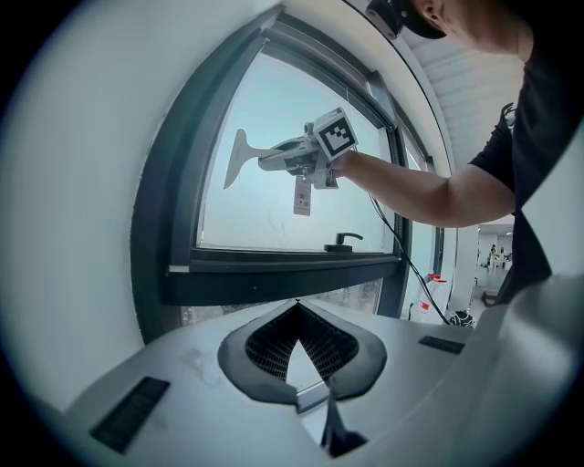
Q: please estimate depth for the point at (307, 338)
In m, please.
A: Somewhere near 0.09 meters.
Q: How far from the camera would you say the point at (204, 208) is in m?
A: That's 0.26 meters.
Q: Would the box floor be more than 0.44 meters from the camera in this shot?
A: I can't find the box floor in this picture.
